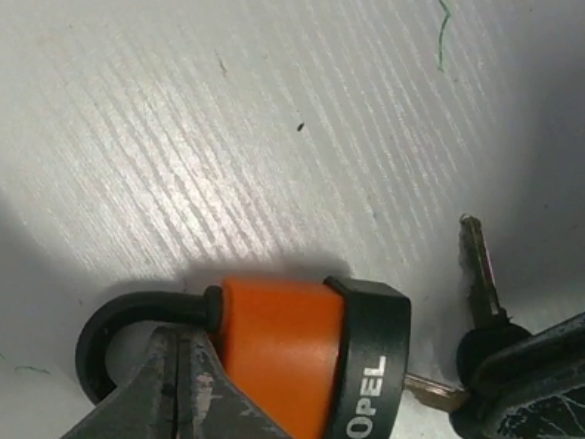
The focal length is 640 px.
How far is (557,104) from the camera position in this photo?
18.7cm

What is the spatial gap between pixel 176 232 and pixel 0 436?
61 millimetres

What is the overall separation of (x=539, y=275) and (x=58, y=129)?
14.1cm

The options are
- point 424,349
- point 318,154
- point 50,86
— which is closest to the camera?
point 50,86

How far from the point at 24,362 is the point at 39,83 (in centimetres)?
6.0

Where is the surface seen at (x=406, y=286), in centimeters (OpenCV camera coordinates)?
(2.9, 1.8, 17.5)

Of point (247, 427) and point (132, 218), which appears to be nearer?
point (247, 427)

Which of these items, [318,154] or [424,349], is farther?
[424,349]

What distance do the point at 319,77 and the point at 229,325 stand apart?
0.203 ft

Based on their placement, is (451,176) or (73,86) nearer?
(73,86)

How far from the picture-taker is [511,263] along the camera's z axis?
190 millimetres

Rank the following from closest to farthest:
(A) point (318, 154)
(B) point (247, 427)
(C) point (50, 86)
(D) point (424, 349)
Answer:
(B) point (247, 427) → (C) point (50, 86) → (A) point (318, 154) → (D) point (424, 349)

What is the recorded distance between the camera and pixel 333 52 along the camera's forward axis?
0.505 ft

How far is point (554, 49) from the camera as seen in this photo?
18.3cm

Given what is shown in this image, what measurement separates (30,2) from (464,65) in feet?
0.348

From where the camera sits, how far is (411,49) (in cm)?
16.3

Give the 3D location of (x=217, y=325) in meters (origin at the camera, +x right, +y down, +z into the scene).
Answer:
(-0.017, 0.023, 0.137)

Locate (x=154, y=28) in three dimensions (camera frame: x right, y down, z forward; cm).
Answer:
(-3.0, -4.0, 13.4)

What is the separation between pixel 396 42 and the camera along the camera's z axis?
6.35 inches

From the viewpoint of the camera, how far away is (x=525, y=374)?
158mm

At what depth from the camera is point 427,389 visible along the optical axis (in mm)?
174

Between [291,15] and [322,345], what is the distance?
0.241 ft

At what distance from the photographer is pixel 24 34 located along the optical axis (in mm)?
122
